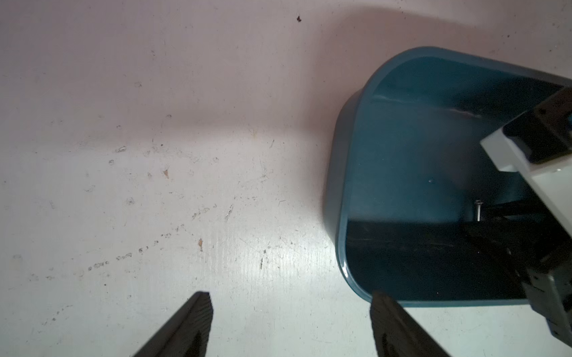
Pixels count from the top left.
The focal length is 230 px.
**Question:** Verify: point (76, 123) has smaller depth from the camera than point (464, 181). Yes or no?
**Answer:** Yes.

**Question:** Camera-to-point (361, 21) range? (Unit: cm) Tell me briefly.
**Answer:** The camera is separated from point (361, 21) by 18.8 centimeters.

**Question:** Point (207, 206) and point (529, 326): distance? (Unit: cm) Tell me briefly.
**Answer:** The direct distance between point (207, 206) and point (529, 326) works out to 42.0 centimeters.

**Question:** Please determine how far apart point (209, 355) and point (76, 123) are. (Unit: cm) Tell me briefly.
**Answer:** Measured point to point, point (209, 355) and point (76, 123) are 21.5 centimeters apart.

**Question:** What is the direct line distance between point (464, 181) and point (215, 180)? (Unit: cm) Tell me briefly.
**Answer:** The segment joining point (464, 181) and point (215, 180) has a length of 24.2 centimeters.

